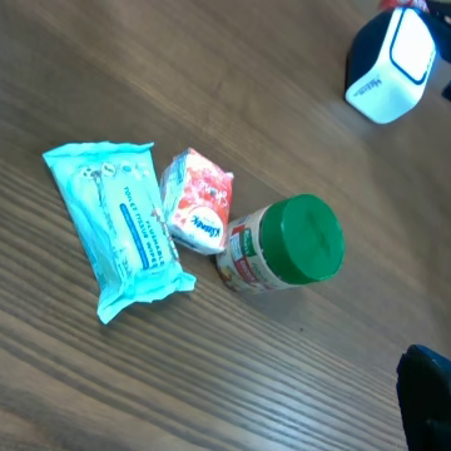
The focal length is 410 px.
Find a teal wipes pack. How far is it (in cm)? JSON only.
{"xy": [104, 173], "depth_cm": 28.4}
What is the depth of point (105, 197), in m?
0.278
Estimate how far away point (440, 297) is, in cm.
52.7
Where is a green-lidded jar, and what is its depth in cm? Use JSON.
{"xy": [285, 249], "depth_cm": 28.3}
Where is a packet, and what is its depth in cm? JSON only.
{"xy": [196, 183], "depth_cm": 31.8}
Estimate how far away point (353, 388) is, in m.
0.401
